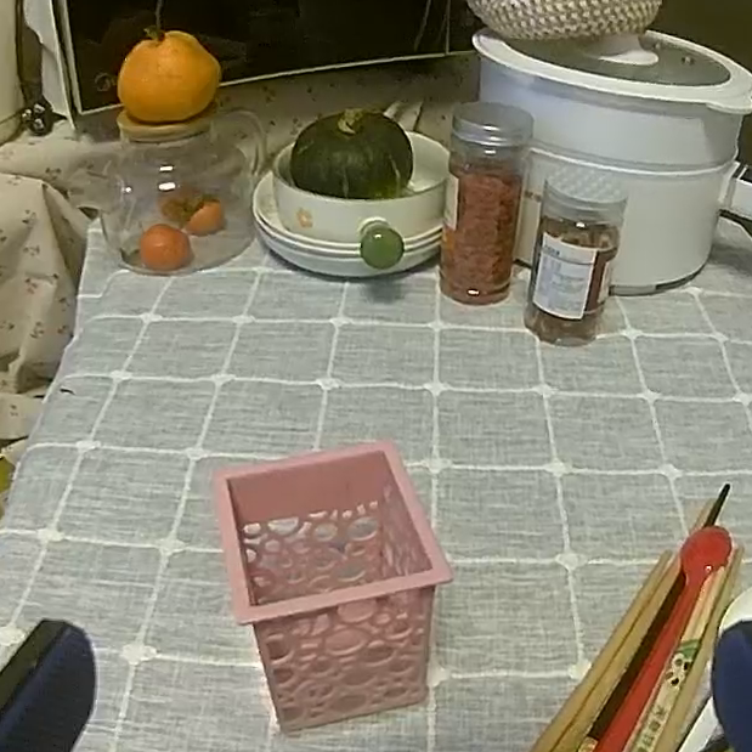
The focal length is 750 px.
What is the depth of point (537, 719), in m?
0.316
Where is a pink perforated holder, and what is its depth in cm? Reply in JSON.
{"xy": [334, 557], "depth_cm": 33.9}
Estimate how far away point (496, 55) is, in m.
0.507
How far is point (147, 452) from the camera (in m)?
0.438
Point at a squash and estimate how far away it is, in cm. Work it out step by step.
Location: (355, 151)
Opposite edges: (290, 154), (412, 154)
Size in the image = 412 − 290 = 122 px
Actual size ≈ 9.7 cm
Distance from the camera = focal length × actual size ÷ size in the image = 750 × 9.7 ÷ 122 = 59.6 cm
